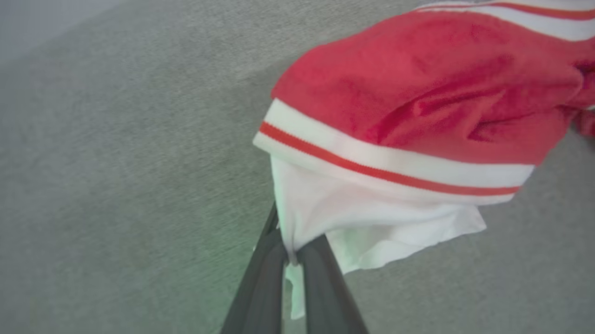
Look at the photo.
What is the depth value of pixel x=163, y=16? 15.5 centimeters
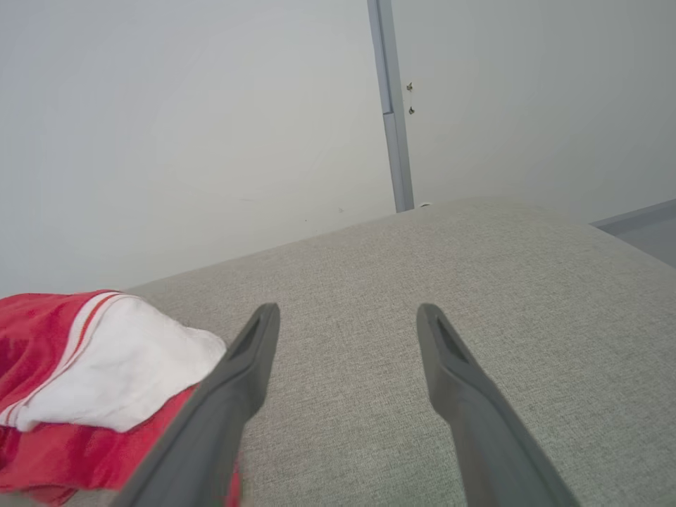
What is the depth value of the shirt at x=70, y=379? 19.2 centimeters
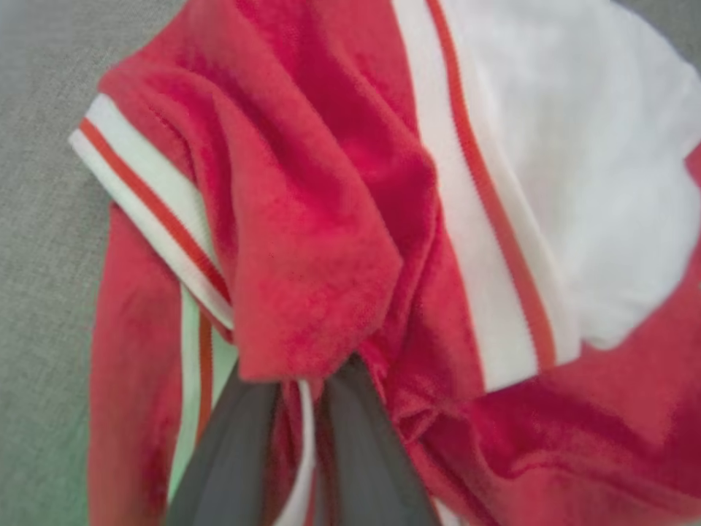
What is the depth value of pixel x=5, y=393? 10.6 centimeters
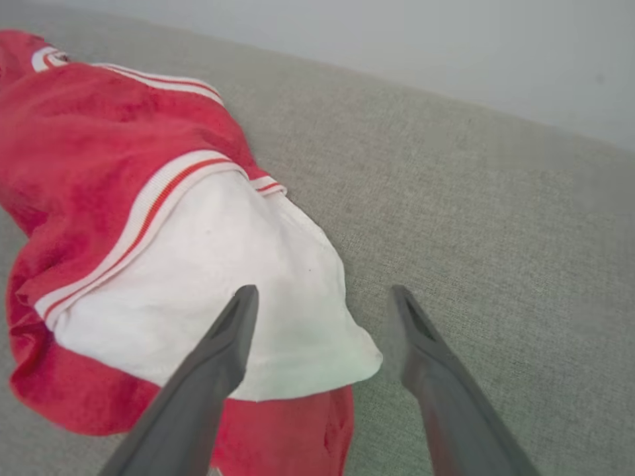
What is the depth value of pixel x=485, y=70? 34.9 centimeters
